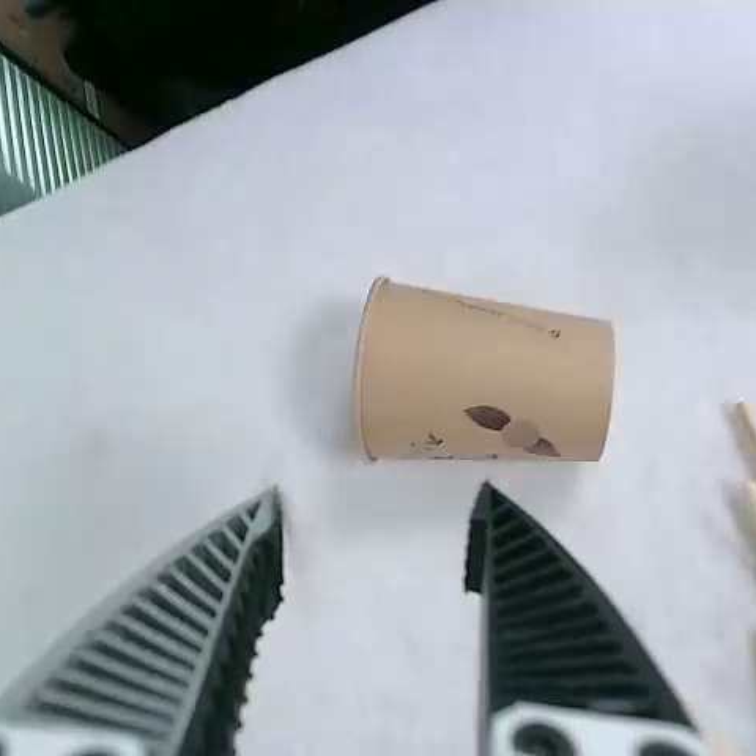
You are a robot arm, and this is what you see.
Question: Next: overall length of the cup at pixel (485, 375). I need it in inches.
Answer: 3 in.

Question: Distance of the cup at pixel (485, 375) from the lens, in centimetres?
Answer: 23 cm.

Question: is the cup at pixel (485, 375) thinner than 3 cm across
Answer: No.

